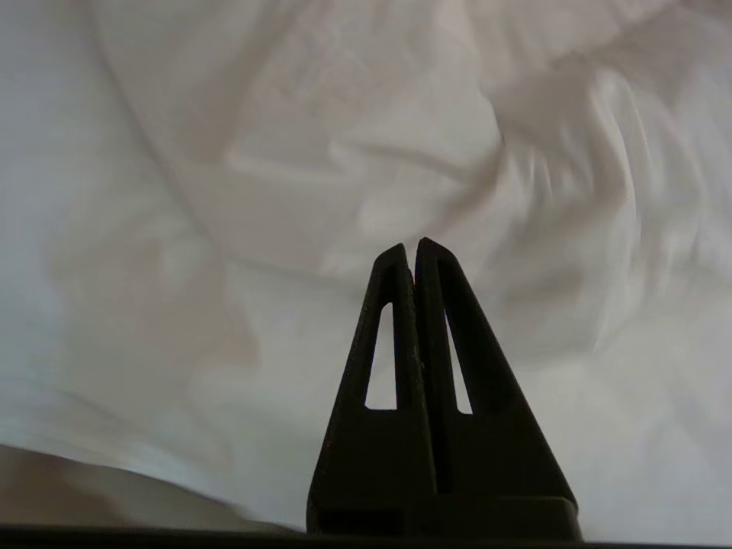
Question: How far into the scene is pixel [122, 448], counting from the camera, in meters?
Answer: 0.526 m

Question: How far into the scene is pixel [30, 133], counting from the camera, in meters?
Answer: 0.397 m

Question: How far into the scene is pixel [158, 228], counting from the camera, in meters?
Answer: 0.404 m

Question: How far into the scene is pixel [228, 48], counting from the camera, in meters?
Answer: 0.377 m

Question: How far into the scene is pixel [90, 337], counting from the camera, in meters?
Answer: 0.388 m

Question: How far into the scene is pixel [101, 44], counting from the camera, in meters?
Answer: 0.431 m

